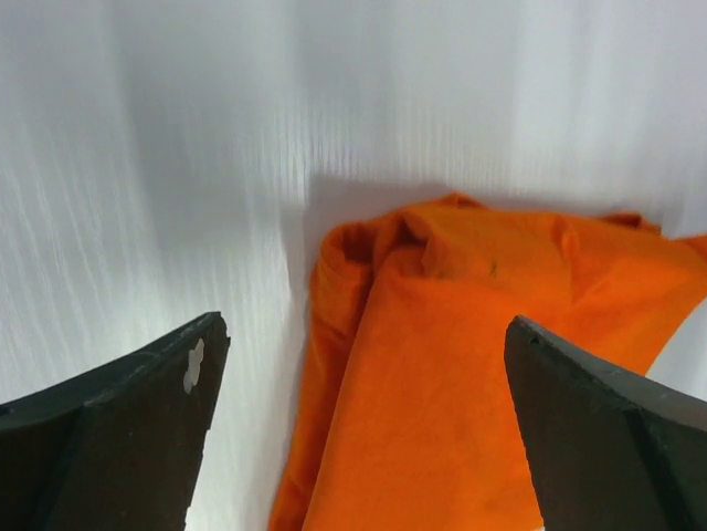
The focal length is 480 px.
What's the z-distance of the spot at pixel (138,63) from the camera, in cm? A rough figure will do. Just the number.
15
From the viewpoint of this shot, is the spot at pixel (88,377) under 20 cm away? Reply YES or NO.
YES
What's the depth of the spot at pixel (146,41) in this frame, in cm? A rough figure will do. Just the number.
15
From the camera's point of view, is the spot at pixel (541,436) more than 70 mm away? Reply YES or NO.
YES
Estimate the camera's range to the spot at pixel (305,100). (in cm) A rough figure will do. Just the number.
18
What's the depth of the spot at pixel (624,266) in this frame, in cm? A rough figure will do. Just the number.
24
